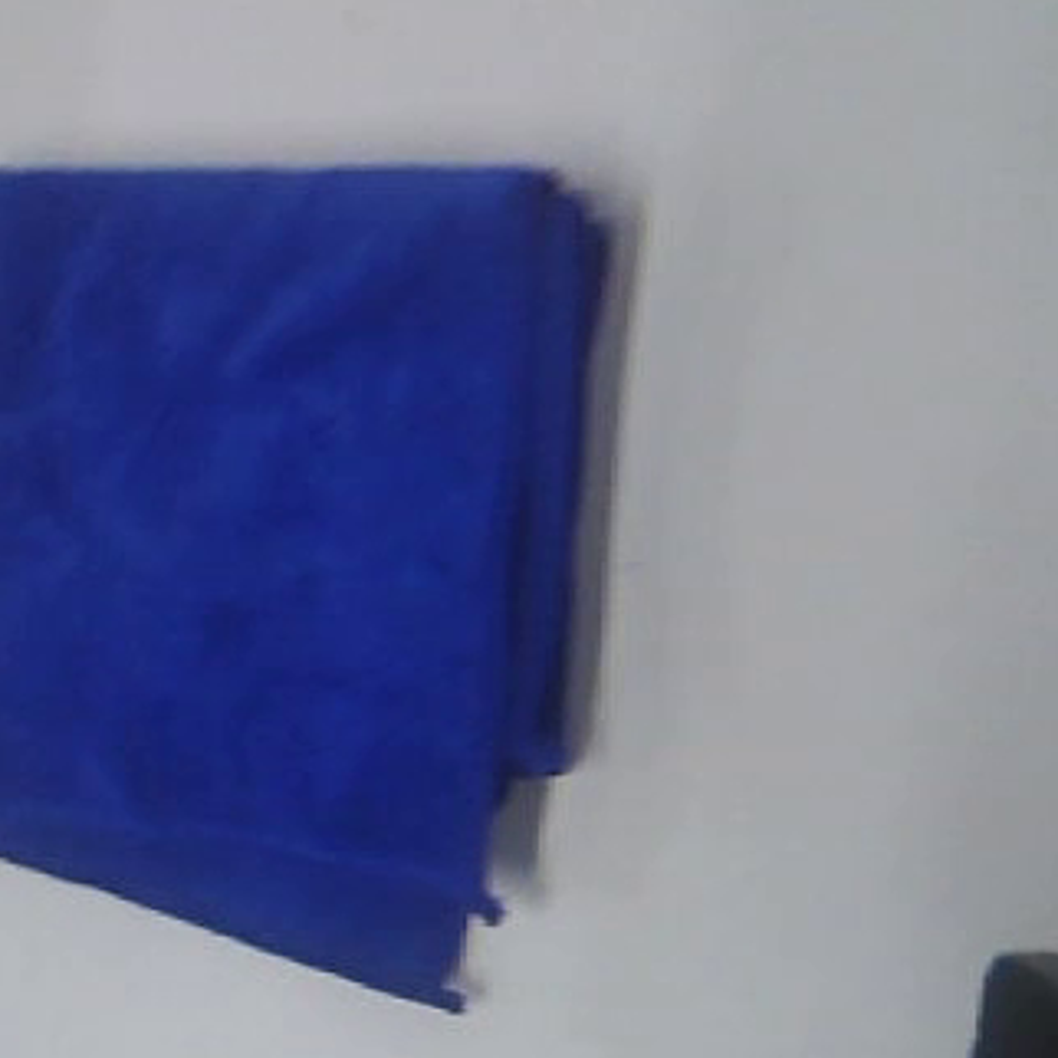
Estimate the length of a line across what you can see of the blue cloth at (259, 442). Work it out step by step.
True size ≈ 17.1 cm
Endpoints: (192, 918), (298, 173)
Apparent size = √((298 − 192)² + (918 − 173)²) = 753 px
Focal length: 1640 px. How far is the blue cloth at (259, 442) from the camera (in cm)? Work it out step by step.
Distance from the camera = focal length × true size / apparent size = 1640 × 17.1 / 753 = 37.2 cm
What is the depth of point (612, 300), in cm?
35.6
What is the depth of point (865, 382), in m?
0.334
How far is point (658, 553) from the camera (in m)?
0.347
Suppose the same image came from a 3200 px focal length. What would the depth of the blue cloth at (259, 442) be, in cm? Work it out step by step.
Distance from the camera = focal length × true size / apparent size = 3200 × 17.1 / 753 = 72.7 cm
